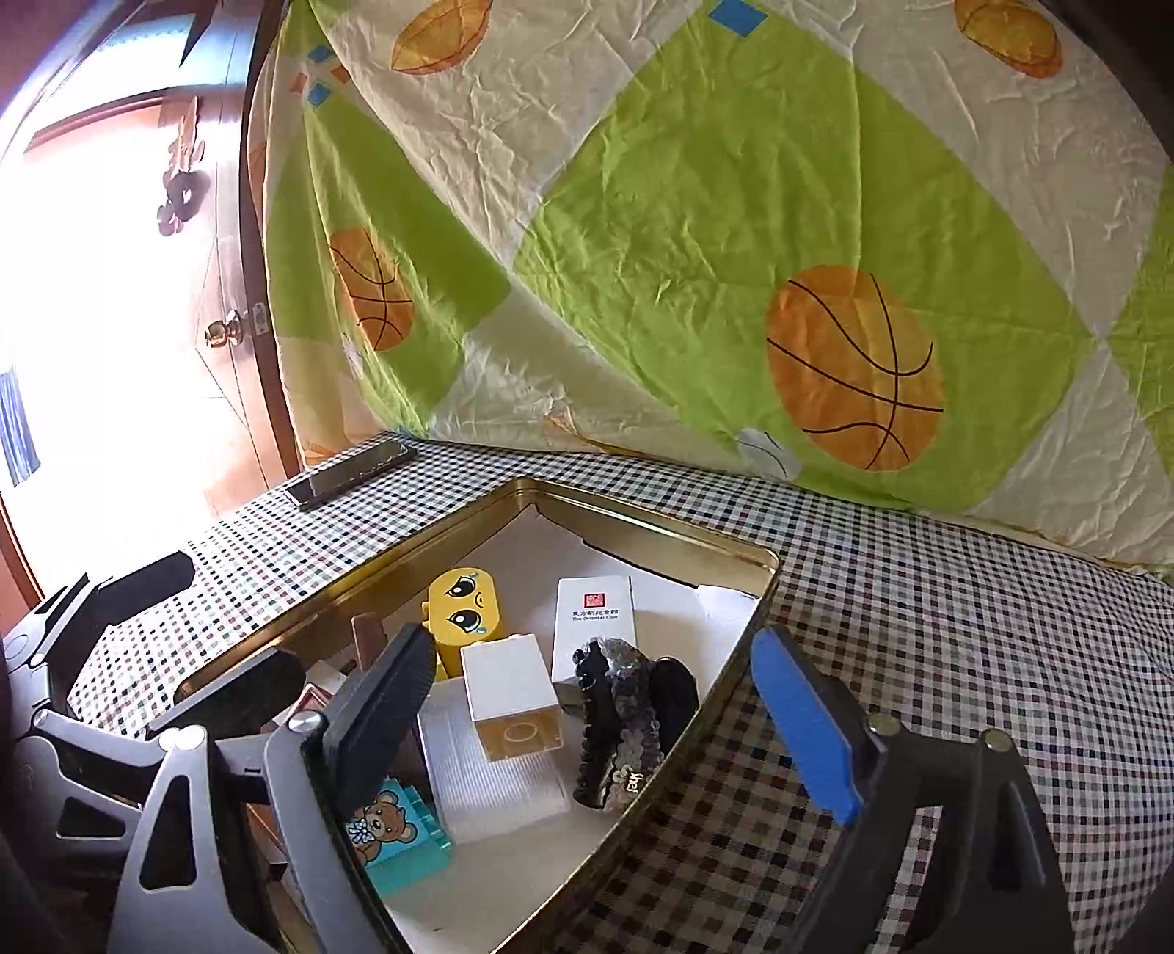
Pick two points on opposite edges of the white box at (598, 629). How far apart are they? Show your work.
Actual span ≈ 4.0 cm
Endpoints: (554, 632), (634, 627)
Span in pixels = √((634 - 554)² + (632 - 627)²) = 80 px
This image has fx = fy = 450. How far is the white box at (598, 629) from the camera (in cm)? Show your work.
Depth = focal length × actual span / span in pixels = 450 × 4.0 / 80 = 22.5 cm
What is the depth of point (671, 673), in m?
0.171
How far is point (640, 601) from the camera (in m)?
0.274
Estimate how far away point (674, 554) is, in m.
0.280
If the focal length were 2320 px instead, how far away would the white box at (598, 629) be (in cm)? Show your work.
Depth = focal length × actual span / span in pixels = 2320 × 4.0 / 80 = 116.0 cm
